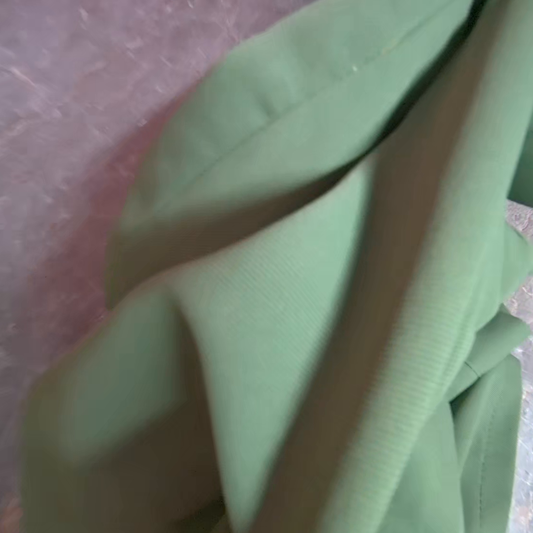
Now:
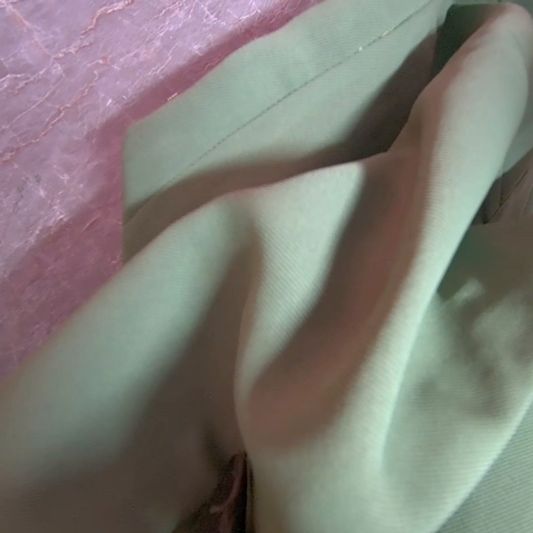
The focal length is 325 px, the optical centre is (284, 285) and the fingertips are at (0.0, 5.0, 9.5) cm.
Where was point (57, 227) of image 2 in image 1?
[61, 223]
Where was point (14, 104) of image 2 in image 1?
[27, 141]
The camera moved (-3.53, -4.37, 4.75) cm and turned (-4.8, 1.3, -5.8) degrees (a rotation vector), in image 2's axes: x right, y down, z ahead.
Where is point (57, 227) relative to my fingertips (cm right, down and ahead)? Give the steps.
Same point in image 1: (61, 223)
Lens distortion: small
Corrected for the turn = (61, 223) rotated by (4.8, -1.3, 5.8) degrees = (54, 169)
Parallax in y = 169 − 227 = -58 px
Pixels from centre = 169 − 285 = -116 px
Depth = (focal length × move down − pixels from centre × move ahead) ÷ parallax = (325 × (-4.37) − (-116) × 4.75) ÷ (-58) = (-1420.25 − (-551)) ÷ (-58) = -869.25 ÷ (-58) = 15.0 cm
Right of the camera ≈ -10.5 cm
Down from the camera ≈ -2.5 cm
From the fingertips = (right, down, depth) − fingertips = (-10.5, -2.5, 15.0) − (0.0, 5.0, 9.5) = (-10.5, -7.5, 5.5) cm
Is that point where the fingertips would close? no
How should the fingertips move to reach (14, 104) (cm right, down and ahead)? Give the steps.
Same point in image 1: (27, 141)
Lens distortion: small
Corrected for the turn = (27, 141) rotated by (4.8, -1.3, 5.8) degrees = (21, 76)
Parallax in y = 76 − 104 = -28 px
Pixels from centre = 76 − 285 = -209 px
Depth = (focal length × move down − pixels from centre × move ahead) ÷ parallax = (325 × (-4.37) − (-209) × 4.75) ÷ (-28) = (-1420.25 − (-992.75)) ÷ (-28) = -427.5 ÷ (-28) = 15.3 cm
Right of the camera ≈ -12.8 cm
Down from the camera ≈ -8.1 cm
From the fingertips = (right, down, depth) − fingertips = (-12.8, -8.1, 15.3) − (0.0, 5.0, 9.5) = (-12.8, -13.1, 5.8) cm
Is that point where the fingertips would close? no
